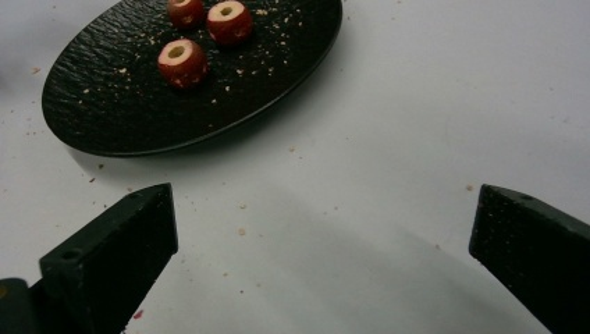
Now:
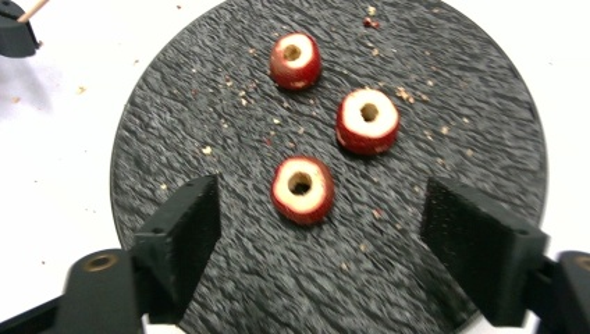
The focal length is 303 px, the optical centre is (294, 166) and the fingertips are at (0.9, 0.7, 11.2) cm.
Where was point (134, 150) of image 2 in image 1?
[65, 75]
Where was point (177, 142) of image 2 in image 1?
[99, 69]
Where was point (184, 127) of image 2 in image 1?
[107, 62]
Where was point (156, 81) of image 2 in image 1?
[87, 38]
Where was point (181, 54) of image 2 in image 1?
[107, 23]
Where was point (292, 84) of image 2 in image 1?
[183, 20]
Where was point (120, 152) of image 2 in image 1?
[54, 76]
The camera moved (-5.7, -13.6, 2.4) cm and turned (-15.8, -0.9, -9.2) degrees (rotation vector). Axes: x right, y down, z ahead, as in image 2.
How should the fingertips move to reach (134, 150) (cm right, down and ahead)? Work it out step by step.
Same point in image 1: (65, 75)
Lens distortion: small
Corrected for the turn = (65, 75) rotated by (15.8, 0.9, 9.2) degrees = (65, -68)
Disparity in y = -68 - 150 = -218 px
Pixels from centre = -68 - 166 = -234 px
Depth = (focal length * move down - pixels from centre * move ahead) / disparity = (303 * (-13.6) - (-234) * 2.4) / (-218) = (-4120.8 - (-561.6)) / (-218) = -3559.2 / (-218) = 16.3 cm
Right of the camera = (x - centre x) * depth / focal length = (134 - 294) * 16.3 / 303 = -8.6 cm
Down from the camera = (y - centre y) * depth / focal length = (150 - 166) * 16.3 / 303 = -0.9 cm
Offset = (right, down, depth) - fingertips = (-8.6, -0.9, 16.3) - (0.9, 0.7, 11.2) = (-9.5, -1.6, 5.1) cm
Would closing now pinch that exact spot? no
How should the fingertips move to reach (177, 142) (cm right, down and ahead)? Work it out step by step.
Same point in image 1: (99, 69)
Lens distortion: small
Corrected for the turn = (99, 69) rotated by (15.8, 0.9, 9.2) degrees = (103, -69)
Disparity in y = -69 - 142 = -211 px
Pixels from centre = -69 - 166 = -235 px
Depth = (focal length * move down - pixels from centre * move ahead) / disparity = (303 * (-13.6) - (-235) * 2.4) / (-211) = (-4120.8 - (-564)) / (-211) = -3556.8 / (-211) = 16.9 cm
Right of the camera = (x - centre x) * depth / focal length = (177 - 294) * 16.9 / 303 = -6.5 cm
Down from the camera = (y - centre y) * depth / focal length = (142 - 166) * 16.9 / 303 = -1.3 cm
Offset = (right, down, depth) - fingertips = (-6.5, -1.3, 16.9) - (0.9, 0.7, 11.2) = (-7.4, -2.0, 5.7) cm
Would closing now pinch that exact spot? no
